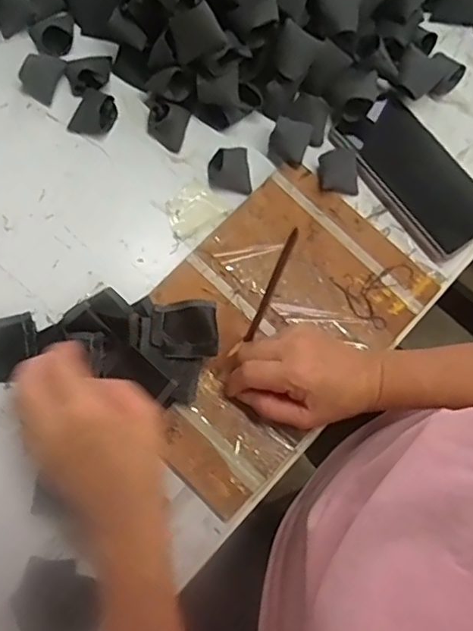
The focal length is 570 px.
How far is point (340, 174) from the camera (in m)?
0.501
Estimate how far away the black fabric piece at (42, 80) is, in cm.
52.3
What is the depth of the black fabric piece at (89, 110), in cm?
52.7
